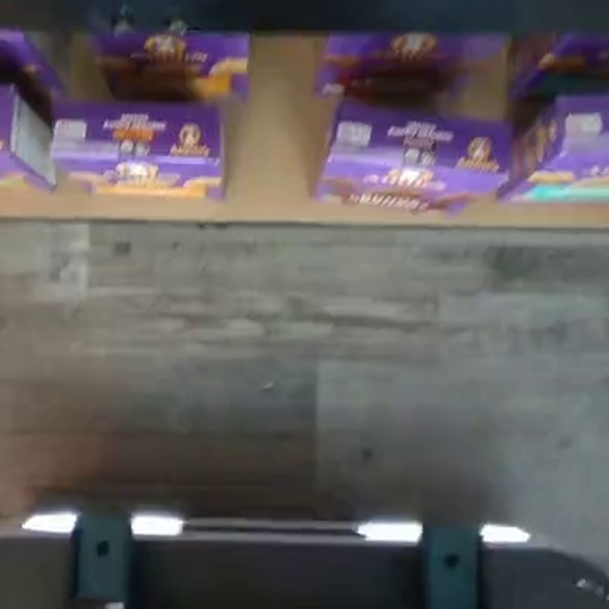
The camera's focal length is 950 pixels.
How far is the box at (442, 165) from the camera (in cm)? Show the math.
Physical size ≈ 13.4 cm
Opposite edges: (330, 149), (506, 175)
Size in the image = sqrt((506 - 330)^2 + (175 - 149)^2) = 178 px
Depth = focal length * physical size / size in the image = 950 * 13.4 / 178 = 71.5 cm
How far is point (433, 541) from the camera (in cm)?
63.0
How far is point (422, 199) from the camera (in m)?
0.852
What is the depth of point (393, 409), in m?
0.977
